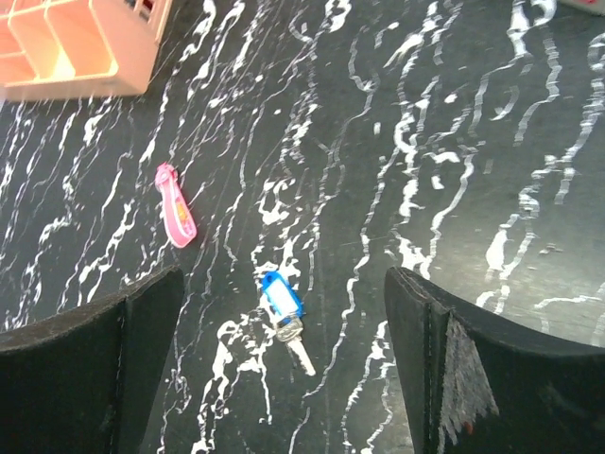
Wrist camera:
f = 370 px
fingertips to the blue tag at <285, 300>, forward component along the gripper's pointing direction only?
6.9 centimetres
